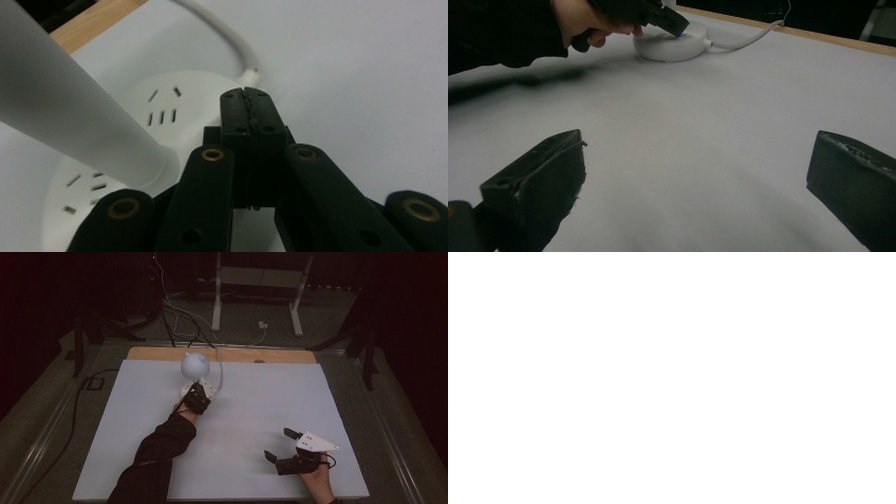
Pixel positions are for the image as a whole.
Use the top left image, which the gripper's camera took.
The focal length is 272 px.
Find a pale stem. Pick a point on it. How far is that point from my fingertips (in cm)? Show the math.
Where the fingertips would meet: at (240, 120), depth ≈ 11.4 cm
Pale stem: at (33, 84), depth ≈ 6.0 cm
Ahead = object depth - fingertip depth = 6.0 - 11.4 = -5.4 cm
Right of the fingertips ≈ -5.1 cm
Down from the fingertips ≈ -1.2 cm
Distance = √(ahead² + right² + down²) = √((-5.4)² + (-5.1)² + (-1.2)²) = 7.5 cm
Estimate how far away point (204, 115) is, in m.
0.129
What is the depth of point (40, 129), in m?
0.068
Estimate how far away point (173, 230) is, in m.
0.049
